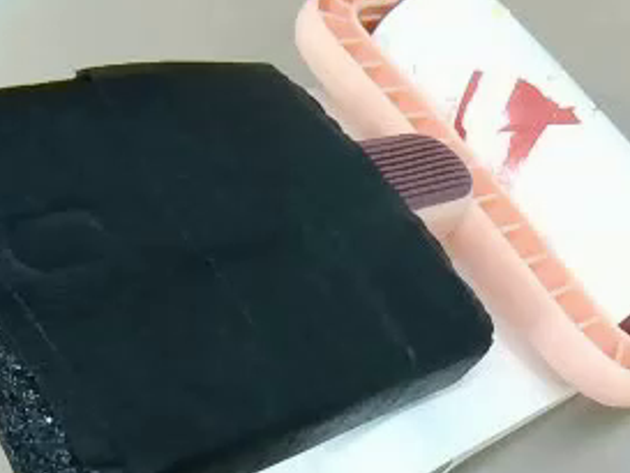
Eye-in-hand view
<question>does the black foam handle seen at (181, 282) sit further than 7.2 cm away from the lens
True or false?</question>
<answer>true</answer>
<question>Need depth of the surface at (587, 271) from the camera.</question>
<answer>~18.3 cm</answer>
<question>How far back from the lens is the surface at (139, 434)?</question>
<answer>~10.5 cm</answer>
